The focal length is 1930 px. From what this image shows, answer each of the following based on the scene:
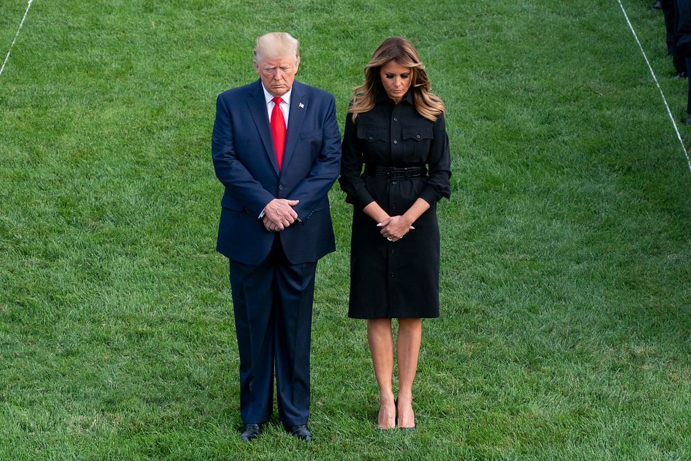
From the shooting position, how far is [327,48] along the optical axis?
2516 centimetres

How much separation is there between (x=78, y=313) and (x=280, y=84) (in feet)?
15.7

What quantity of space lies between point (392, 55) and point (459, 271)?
5842 millimetres

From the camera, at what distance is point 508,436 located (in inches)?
424

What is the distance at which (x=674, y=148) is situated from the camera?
791 inches

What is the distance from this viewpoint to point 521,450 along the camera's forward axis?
1043cm

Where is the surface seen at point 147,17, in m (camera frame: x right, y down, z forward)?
(-2.68, -2.89, 26.19)

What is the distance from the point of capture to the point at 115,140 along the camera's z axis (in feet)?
66.4

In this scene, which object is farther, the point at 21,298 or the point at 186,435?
the point at 21,298

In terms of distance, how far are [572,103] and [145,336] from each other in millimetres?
9717

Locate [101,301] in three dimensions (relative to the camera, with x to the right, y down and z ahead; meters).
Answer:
(-1.85, 0.54, 14.67)

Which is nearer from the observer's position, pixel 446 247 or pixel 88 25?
pixel 446 247

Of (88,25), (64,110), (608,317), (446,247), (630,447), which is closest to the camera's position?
(630,447)

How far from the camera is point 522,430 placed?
1086cm

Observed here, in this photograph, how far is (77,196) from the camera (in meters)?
18.1

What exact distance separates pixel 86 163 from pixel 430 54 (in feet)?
22.3

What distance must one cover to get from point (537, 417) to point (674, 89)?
1241 centimetres

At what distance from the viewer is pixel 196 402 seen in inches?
468

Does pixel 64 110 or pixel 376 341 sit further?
pixel 64 110

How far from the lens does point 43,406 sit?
11711 millimetres

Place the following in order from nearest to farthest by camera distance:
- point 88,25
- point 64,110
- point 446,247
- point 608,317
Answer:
point 608,317, point 446,247, point 64,110, point 88,25

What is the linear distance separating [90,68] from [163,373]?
446 inches

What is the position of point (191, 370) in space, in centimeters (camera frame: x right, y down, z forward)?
(-101, 92, 1269)
